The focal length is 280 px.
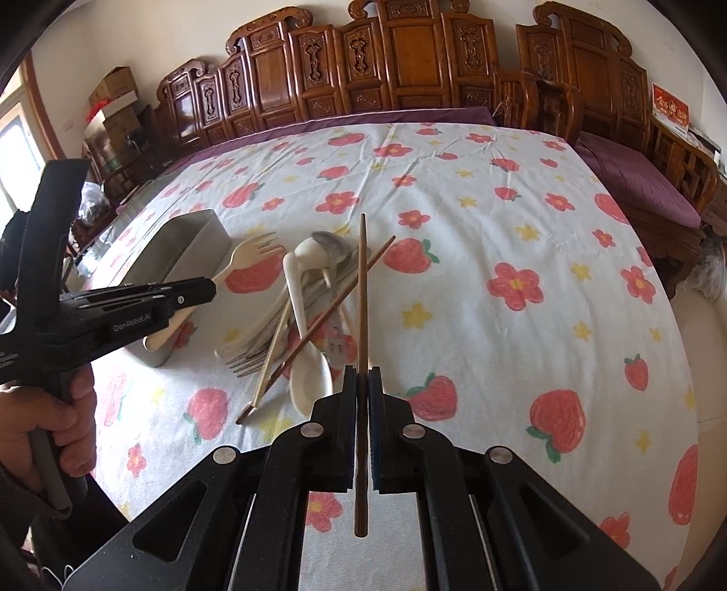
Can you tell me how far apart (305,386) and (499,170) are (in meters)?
0.397

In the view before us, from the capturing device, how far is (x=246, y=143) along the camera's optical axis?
108.2 cm

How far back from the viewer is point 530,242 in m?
0.254

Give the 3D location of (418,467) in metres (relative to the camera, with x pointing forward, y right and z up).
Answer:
(0.069, 0.016, -0.046)

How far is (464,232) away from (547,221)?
11.5 cm

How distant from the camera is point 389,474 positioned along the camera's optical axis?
0.220 ft

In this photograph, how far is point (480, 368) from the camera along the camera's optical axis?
0.623 feet

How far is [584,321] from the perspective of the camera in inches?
7.48

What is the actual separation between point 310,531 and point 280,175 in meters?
0.513

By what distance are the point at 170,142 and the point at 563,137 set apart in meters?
2.167

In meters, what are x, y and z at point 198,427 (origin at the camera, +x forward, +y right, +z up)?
(0.196, -0.141, -0.104)

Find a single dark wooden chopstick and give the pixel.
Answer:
(362, 291)

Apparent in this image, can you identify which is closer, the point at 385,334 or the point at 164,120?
the point at 385,334

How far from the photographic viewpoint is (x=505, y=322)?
0.207 meters

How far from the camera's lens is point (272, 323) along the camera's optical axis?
250mm

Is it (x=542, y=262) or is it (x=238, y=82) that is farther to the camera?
(x=238, y=82)

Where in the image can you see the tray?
[182,246]

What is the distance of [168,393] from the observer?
0.724 ft

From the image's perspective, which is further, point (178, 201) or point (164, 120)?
point (164, 120)
